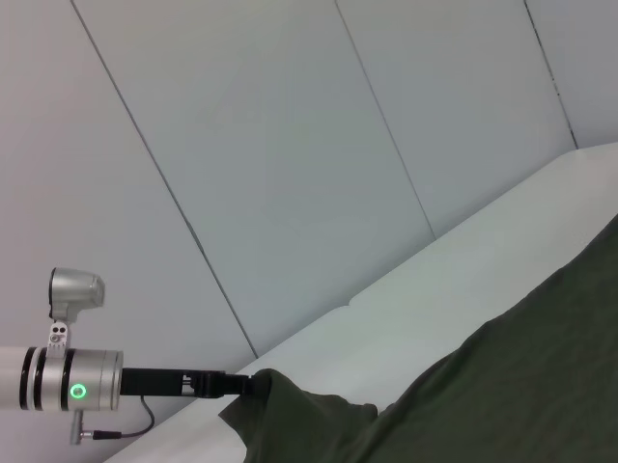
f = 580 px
**Which one is closer to the lens, point (346, 159) or point (453, 402), in this image?**
I'd say point (453, 402).

**Estimate the camera's range to point (377, 239).**
0.999 meters or so.

**How far from the camera would you say the pale panelled wall near (291, 145) is? Not visible? Then just say 'none'.**
About 0.922 meters.

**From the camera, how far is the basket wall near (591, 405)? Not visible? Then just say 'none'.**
none

